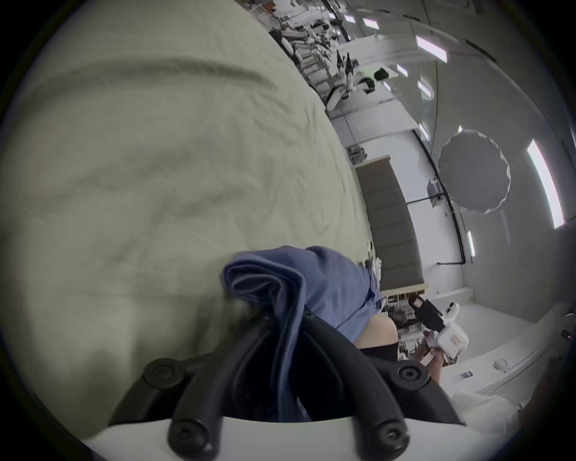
Question: Find the real distance, not the image one, between point <235, 164> and point <317, 134>. (Unit: centimetres) Tell me briefly.
Answer: approx 39.7 cm

Question: Which one is closer up, point <173, 200> or point <358, 140>? Tell me briefly.
Answer: Should be point <173, 200>.

Question: quick q: point <195, 248> farther from cam than point <317, 134>?
Answer: no

Question: From point <358, 140>, how far is point <256, 164> in centimetres? Tell me briefly.
Answer: 325.3 cm

Question: What depth would a depth sensor at the camera report for point <235, 164> in centimetres? Tell me briefly.
Answer: Around 12.8 cm.

Question: How long would a straight line from point <173, 200> to point <275, 94> be in centimetres? Tell me briefly.
Answer: approx 28.5 cm

